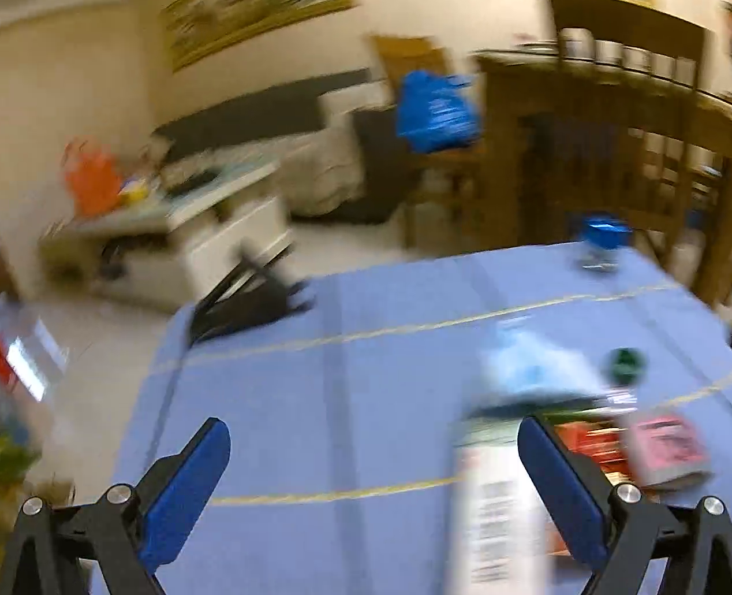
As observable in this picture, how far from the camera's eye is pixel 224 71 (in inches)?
93.95

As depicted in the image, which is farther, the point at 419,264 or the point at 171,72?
the point at 171,72

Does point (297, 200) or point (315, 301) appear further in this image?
point (297, 200)

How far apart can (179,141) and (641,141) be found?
10.707 ft

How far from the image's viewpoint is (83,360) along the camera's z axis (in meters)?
1.163

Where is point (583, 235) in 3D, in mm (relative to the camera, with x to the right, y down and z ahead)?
(270, -81, 379)

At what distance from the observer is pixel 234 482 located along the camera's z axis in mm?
211

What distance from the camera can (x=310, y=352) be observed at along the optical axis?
1.050 ft

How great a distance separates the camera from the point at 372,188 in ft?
5.407

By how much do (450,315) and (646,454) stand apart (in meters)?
0.225

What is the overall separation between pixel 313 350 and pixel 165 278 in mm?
1160

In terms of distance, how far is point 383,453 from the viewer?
0.222 metres

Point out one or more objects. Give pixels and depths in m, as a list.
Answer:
- pale wrapper [531, 367]: 0.213 m
- white low cabinet [208, 223]: 1.229 m
- red packet [589, 442]: 0.180 m
- green cap [624, 364]: 0.230 m
- blue-clothed table [369, 384]: 0.278 m
- white carton [496, 545]: 0.137 m

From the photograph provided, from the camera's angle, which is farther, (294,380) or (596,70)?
(596,70)

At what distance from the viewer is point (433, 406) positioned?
25.0 cm

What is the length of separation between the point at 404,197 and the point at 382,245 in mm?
243

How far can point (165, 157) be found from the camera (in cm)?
276.7

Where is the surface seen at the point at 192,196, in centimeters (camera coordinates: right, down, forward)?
(-61.0, -36.3, 111.0)
